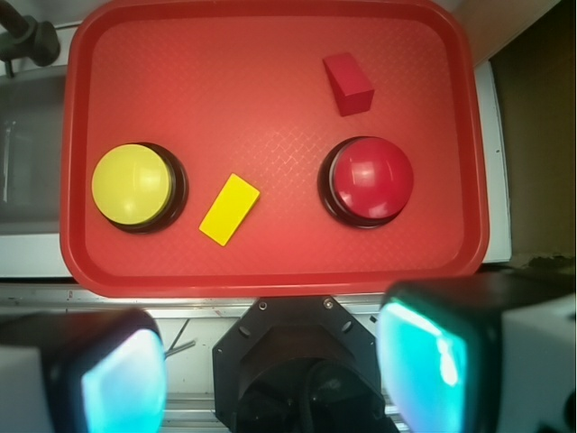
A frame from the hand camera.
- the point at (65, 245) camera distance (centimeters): 26
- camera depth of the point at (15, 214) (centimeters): 28
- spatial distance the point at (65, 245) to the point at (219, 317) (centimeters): 16
